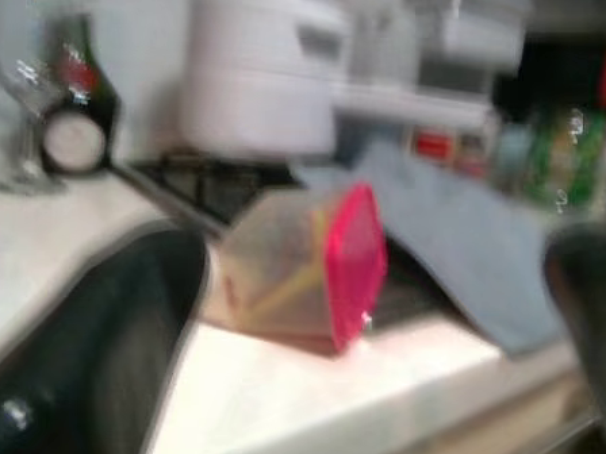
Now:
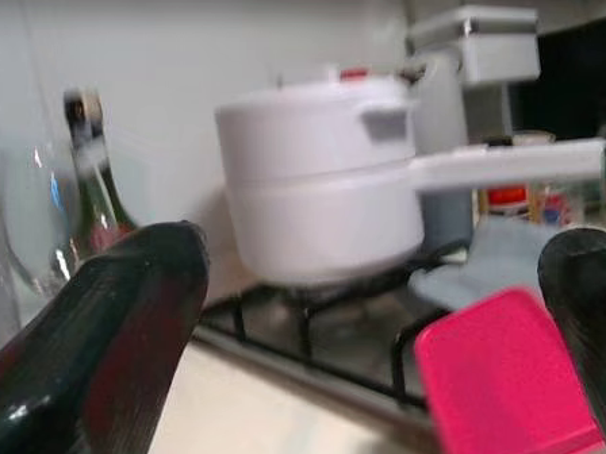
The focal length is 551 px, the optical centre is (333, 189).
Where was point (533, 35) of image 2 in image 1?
[521, 22]
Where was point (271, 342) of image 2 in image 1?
[180, 189]
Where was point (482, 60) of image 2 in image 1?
[459, 28]
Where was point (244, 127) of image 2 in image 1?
[205, 13]
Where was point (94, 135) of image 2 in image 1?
out of view
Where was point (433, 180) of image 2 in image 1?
[349, 102]
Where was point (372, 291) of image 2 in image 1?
[271, 174]
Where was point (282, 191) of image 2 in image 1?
[220, 72]
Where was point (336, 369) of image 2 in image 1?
[210, 210]
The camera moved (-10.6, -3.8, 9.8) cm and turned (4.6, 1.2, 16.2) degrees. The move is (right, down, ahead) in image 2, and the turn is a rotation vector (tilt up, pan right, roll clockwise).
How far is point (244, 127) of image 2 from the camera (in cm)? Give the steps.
In image 1: (205, 13)
Lens distortion: small
With the camera's turn undone = (205, 13) rotated by (-4.6, -1.2, -16.2) degrees = (158, 102)
Parallax in x = 158 − 244 = -86 px
Pixels from centre = 158 − 333 = -175 px
Depth = (focal length × move right − pixels from centre × move ahead) ÷ parallax = (551 × (-10.6) − (-175) × 9.8) ÷ (-86) = (-5840.6 − (-1715)) ÷ (-86) = -4125.6 ÷ (-86) = 48.0 cm
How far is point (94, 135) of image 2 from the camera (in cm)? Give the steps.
In image 1: out of view, so can't triangulate
Depth by eye ≈ 48.7 cm
